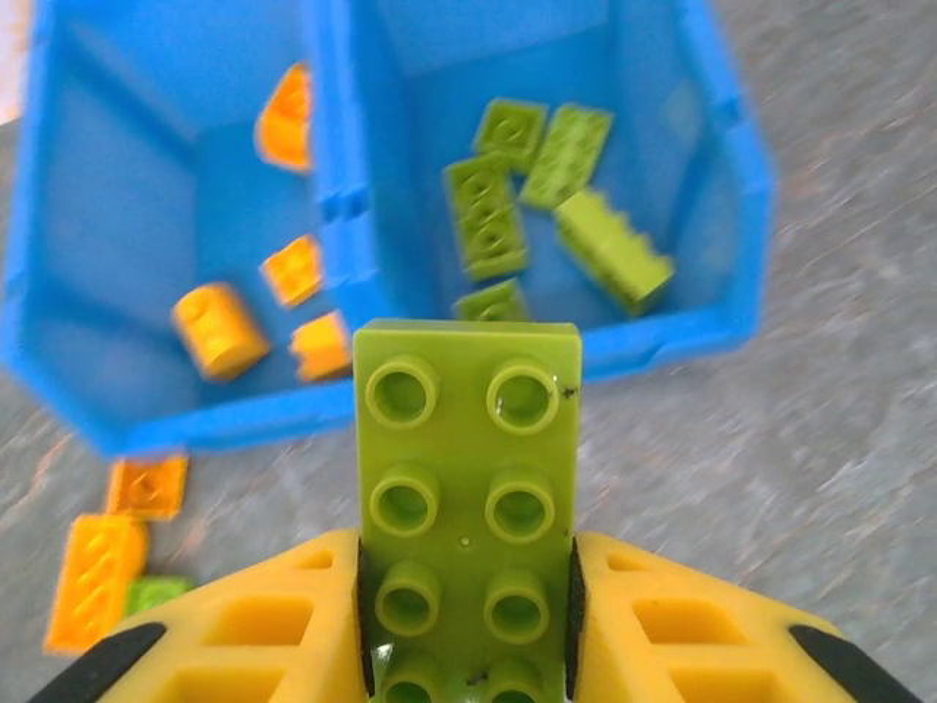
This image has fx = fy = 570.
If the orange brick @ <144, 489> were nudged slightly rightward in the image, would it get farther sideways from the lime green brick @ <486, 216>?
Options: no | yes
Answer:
no
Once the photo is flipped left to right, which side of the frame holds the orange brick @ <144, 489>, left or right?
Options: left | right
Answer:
right
